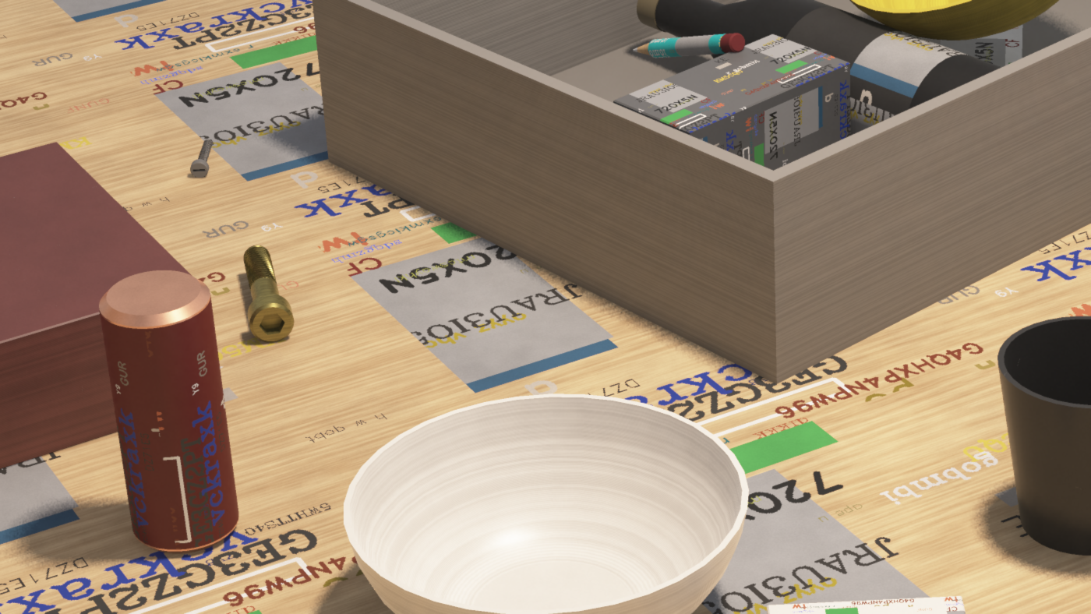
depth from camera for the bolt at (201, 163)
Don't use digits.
one hundred seventy-two centimetres
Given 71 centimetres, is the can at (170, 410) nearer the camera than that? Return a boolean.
false
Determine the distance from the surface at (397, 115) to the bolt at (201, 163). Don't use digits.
fourteen centimetres
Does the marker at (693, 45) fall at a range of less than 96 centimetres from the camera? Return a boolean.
false
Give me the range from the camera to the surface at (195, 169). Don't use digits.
one hundred seventy-three centimetres
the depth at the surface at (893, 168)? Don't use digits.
one hundred forty-seven centimetres
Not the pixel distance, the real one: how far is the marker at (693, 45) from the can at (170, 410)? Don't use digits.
fifty-one centimetres
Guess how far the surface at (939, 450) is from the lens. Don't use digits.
one hundred forty centimetres
